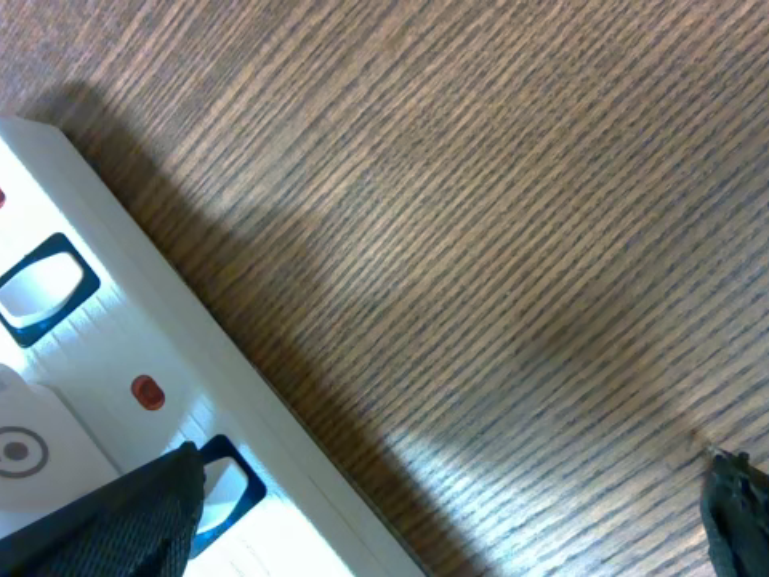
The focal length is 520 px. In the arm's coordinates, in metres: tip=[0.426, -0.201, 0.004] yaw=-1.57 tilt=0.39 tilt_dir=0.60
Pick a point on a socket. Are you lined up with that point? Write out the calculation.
Socket: at (109, 343)
Where the gripper would land: (471, 443)
Gap right in the picture ≈ -0.070 m
Gap up in the picture ≈ 0.022 m
Picture right, in the arm's axes = (cos(yaw), sin(yaw)) = (cos(-1.57), sin(-1.57)) = (0.001, -1.000)
Picture up, in the arm's axes = (-sin(yaw), cos(yaw)) = (1.000, 0.001)
Move = gap right × picture right + gap up × picture up = -0.070 × (0.001, -1.000) + 0.022 × (1.000, 0.001) = (0.022, 0.070) m
Goal = tip + move = (0.426, -0.201) + (0.022, 0.070) = (0.448, -0.131) m
Distance to move = √(0.022² + 0.070²) = 0.073 m
Lined up (within 0.02 m)? 0.073 ≥ 0.02, so no
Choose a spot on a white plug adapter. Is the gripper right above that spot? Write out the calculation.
White plug adapter: at (4, 457)
Where the gripper would land: (471, 443)
Gap right in the picture ≈ -0.064 m
Gap up in the picture ≈ 0.010 m, ignoring height (the point only appears below the landing spot because of the viewpoint)
Picture right, in the arm's axes = (cos(yaw), sin(yaw)) = (cos(-1.57), sin(-1.57)) = (0.001, -1.000)
Picture up, in the arm's axes = (-sin(yaw), cos(yaw)) = (1.000, 0.001)
Move = gap right × picture right + gap up × picture up = -0.064 × (0.001, -1.000) + 0.010 × (1.000, 0.001) = (0.010, 0.064) m
Goal = tip + move = (0.426, -0.201) + (0.010, 0.064) = (0.436, -0.137) m
Distance to move = √(0.010² + 0.064²) = 0.065 m
Lined up (within 0.02 m)? 0.065 ≥ 0.02, so no
